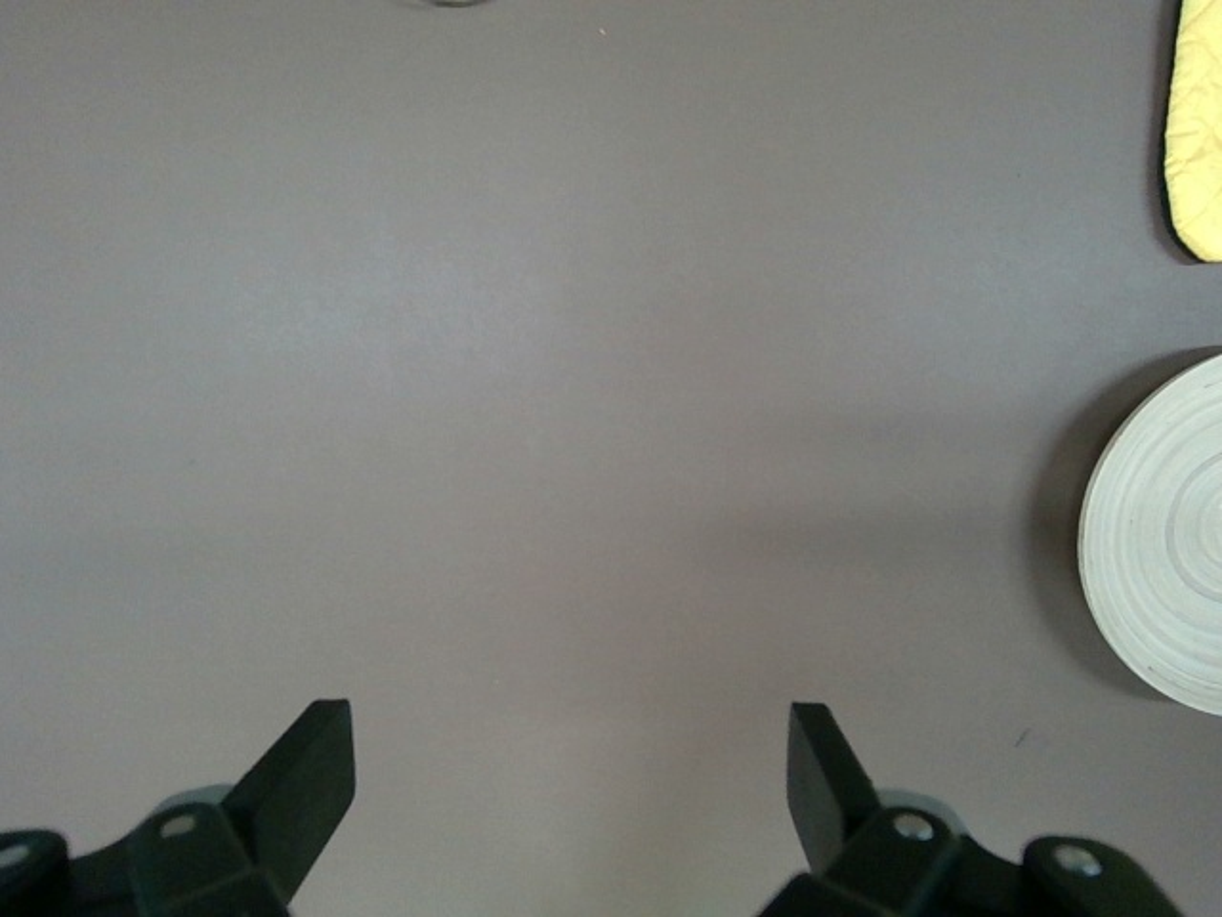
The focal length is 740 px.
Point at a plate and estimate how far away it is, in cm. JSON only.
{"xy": [1152, 511], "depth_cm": 58.9}
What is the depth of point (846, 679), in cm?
63.6
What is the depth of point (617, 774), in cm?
65.5
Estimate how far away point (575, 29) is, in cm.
56.6
